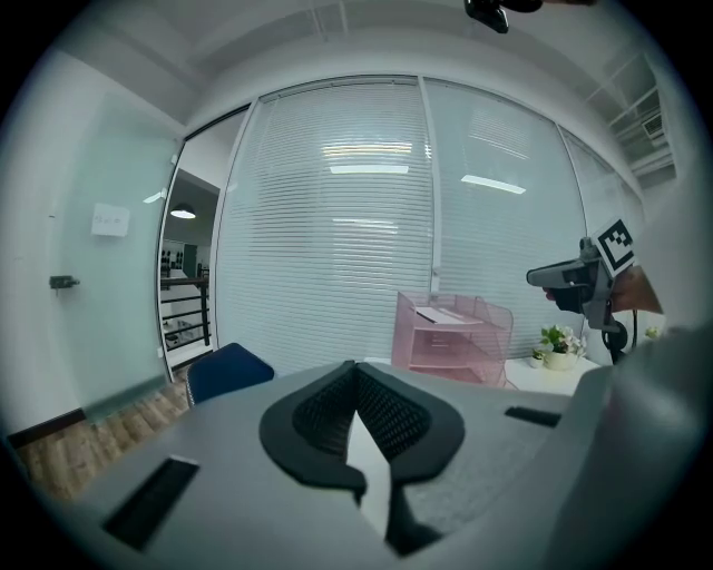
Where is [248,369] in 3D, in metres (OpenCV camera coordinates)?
(-0.444, 0.361, 0.589)

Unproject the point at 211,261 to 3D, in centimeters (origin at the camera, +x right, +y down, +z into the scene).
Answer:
(-81.4, -12.4, 77.5)

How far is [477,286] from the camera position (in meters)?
0.617

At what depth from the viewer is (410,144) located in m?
0.655

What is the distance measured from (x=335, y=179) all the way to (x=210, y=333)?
2352 millimetres

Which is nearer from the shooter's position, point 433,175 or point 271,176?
point 433,175

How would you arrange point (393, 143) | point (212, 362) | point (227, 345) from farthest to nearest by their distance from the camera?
1. point (393, 143)
2. point (227, 345)
3. point (212, 362)

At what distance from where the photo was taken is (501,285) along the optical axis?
0.602 m

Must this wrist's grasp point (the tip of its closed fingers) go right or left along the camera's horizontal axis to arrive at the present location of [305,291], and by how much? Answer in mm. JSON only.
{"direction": "left", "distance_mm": 225}

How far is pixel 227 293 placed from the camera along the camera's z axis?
2.524 feet

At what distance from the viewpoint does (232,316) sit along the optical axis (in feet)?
2.515

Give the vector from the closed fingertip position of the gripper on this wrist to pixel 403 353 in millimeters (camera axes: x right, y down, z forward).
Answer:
(115, 126, 290)

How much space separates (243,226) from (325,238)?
0.470m

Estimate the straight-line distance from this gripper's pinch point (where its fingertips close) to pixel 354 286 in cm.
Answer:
58.2

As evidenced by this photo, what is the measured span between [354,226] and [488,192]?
652mm

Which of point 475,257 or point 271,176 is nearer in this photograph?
point 475,257

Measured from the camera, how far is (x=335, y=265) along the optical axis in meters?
0.702

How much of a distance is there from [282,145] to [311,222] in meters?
0.543

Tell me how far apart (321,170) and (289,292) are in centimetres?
59.8

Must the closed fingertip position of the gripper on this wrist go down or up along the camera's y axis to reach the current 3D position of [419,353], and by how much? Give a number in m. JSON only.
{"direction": "down", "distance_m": 0.117}

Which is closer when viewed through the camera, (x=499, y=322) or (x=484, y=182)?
(x=499, y=322)

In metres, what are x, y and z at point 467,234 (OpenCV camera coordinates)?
(0.473, -0.206, 0.621)

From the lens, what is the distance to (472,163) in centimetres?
61.0

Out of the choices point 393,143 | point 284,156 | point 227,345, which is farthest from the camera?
point 284,156

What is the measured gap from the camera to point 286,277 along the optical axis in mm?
729

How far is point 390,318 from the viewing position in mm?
672

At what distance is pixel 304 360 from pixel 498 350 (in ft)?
2.395
